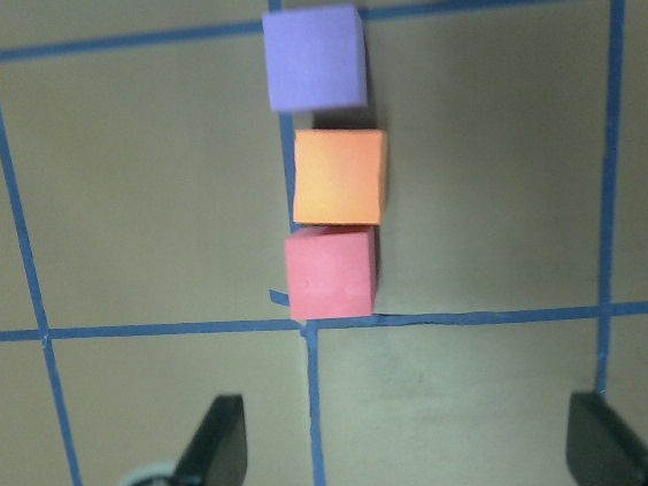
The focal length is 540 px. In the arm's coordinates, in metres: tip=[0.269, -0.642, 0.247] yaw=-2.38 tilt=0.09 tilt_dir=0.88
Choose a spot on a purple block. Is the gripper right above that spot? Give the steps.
Purple block: at (314, 45)
Spot straight below the gripper: (420, 248)
Gap right in the picture ≈ -0.066 m
Gap up in the picture ≈ 0.140 m
Picture right, in the arm's axes = (cos(yaw), sin(yaw)) = (cos(-2.38), sin(-2.38)) = (-0.724, -0.690)
Picture up, in the arm's axes = (-sin(yaw), cos(yaw)) = (0.690, -0.724)
Move = gap right × picture right + gap up × picture up = -0.066 × (-0.724, -0.690) + 0.140 × (0.690, -0.724) = (0.144, -0.056) m
New position = tip + move = (0.269, -0.642) + (0.144, -0.056) = (0.413, -0.698) m
Distance to move = √(0.144² + (-0.056)²) = 0.155 m
Lined up (within 0.02 m)? 0.155 ≥ 0.02, so no
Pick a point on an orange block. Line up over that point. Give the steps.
Orange block: at (339, 163)
Spot straight below the gripper: (420, 248)
Gap right in the picture ≈ -0.054 m
Gap up in the picture ≈ 0.068 m
Picture right, in the arm's axes = (cos(yaw), sin(yaw)) = (cos(-2.38), sin(-2.38)) = (-0.724, -0.690)
Picture up, in the arm's axes = (-sin(yaw), cos(yaw)) = (0.690, -0.724)
Move = gap right × picture right + gap up × picture up = -0.054 × (-0.724, -0.690) + 0.068 × (0.690, -0.724) = (0.086, -0.012) m
New position = tip + move = (0.269, -0.642) + (0.086, -0.012) = (0.355, -0.654) m
Distance to move = √(0.086² + (-0.012)²) = 0.087 m
Already lined up (within 0.02 m)? 0.087 ≥ 0.02, so no
